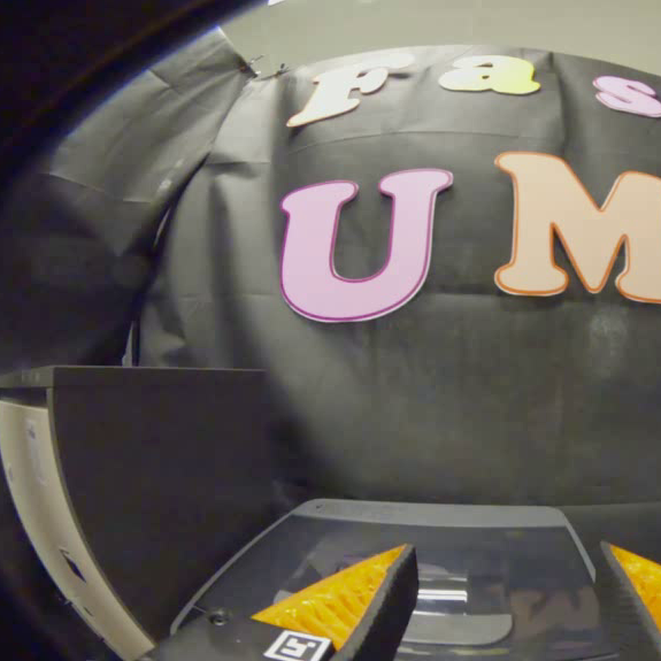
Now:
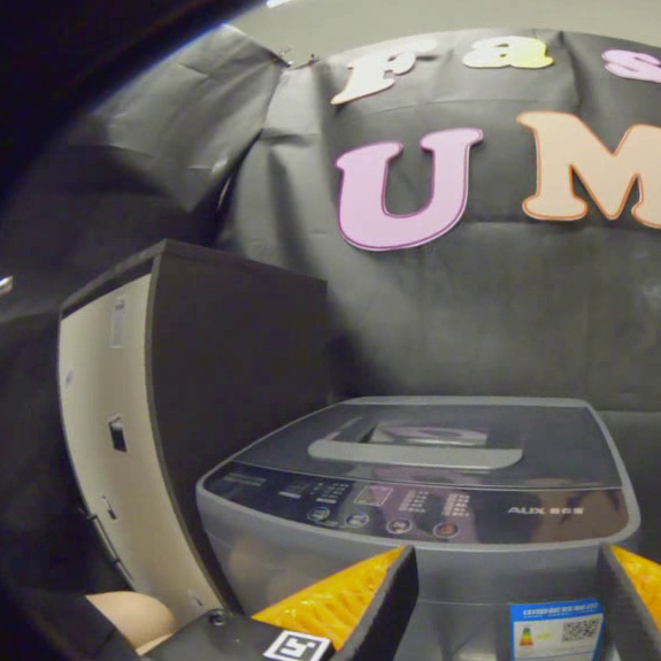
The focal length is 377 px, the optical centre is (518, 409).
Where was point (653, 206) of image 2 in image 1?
[639, 275]
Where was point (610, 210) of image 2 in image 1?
[593, 282]
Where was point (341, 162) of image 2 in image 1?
[288, 203]
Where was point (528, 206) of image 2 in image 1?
[501, 277]
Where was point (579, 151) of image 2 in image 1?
[563, 205]
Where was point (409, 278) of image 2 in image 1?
[361, 358]
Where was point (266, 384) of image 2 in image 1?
[210, 519]
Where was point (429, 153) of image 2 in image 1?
[388, 199]
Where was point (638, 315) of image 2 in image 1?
[615, 403]
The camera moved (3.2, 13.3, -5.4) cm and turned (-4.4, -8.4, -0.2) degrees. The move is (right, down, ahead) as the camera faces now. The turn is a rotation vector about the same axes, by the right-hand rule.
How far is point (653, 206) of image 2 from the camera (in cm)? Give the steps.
In image 1: (639, 275)
Lens distortion: too large to triangulate
Depth ~ 56.4 cm
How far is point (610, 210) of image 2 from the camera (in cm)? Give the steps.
In image 1: (593, 282)
Lens distortion: too large to triangulate
Depth ~ 56.5 cm
